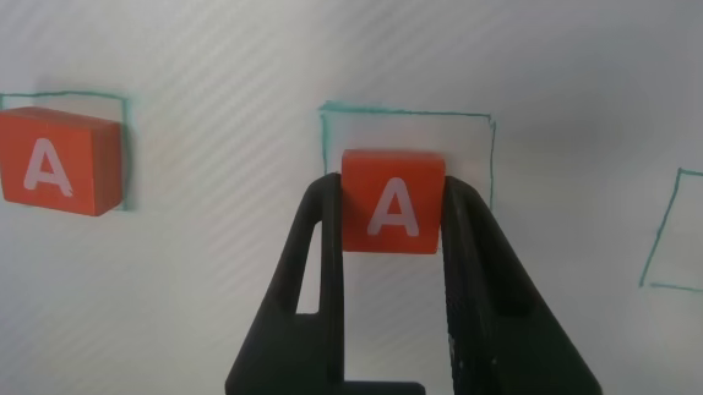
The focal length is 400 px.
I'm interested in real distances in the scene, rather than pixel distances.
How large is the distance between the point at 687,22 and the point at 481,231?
94 mm

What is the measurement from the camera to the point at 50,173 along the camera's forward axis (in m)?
0.12

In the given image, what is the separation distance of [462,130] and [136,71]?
0.11 meters

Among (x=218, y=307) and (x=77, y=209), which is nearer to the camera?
(x=77, y=209)

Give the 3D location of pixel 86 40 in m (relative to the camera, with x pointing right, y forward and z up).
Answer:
(-0.083, 0.127, 0.049)

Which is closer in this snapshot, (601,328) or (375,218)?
(375,218)

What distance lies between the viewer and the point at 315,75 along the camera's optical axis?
0.13 metres

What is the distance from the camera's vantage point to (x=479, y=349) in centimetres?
7.3

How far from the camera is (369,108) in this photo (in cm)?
13.0

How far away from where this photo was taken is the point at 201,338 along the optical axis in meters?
0.16

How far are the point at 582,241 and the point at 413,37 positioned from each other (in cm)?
9.5

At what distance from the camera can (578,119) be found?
0.422ft

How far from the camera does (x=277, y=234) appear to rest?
146mm

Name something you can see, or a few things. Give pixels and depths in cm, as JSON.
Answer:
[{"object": "block", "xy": [392, 202], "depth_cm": 11.7}]

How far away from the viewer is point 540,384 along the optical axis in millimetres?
63

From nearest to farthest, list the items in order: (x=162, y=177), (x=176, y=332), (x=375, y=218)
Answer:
(x=375, y=218) → (x=162, y=177) → (x=176, y=332)

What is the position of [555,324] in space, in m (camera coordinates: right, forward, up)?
(0.039, 0.074, -0.024)

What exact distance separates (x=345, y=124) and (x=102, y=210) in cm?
8.6
